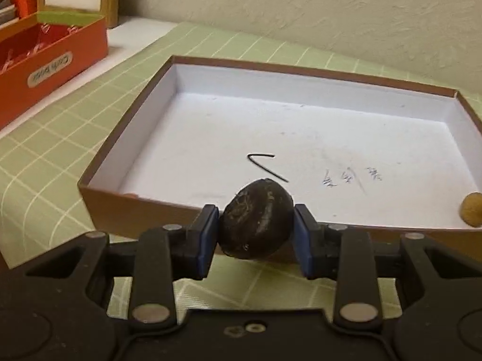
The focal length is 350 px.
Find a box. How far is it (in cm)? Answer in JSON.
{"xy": [360, 149], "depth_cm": 32.8}
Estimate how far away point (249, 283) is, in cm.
20.8
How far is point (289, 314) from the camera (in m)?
0.063
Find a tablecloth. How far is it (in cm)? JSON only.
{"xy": [85, 111], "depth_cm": 35.4}
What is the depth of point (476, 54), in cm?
45.4
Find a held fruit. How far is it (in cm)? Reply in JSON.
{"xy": [258, 224], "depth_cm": 13.2}
